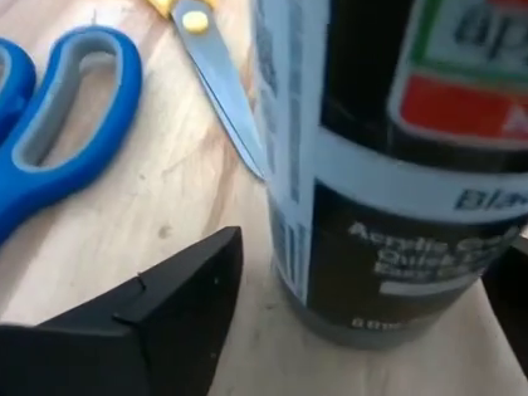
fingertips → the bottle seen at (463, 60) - 8 cm
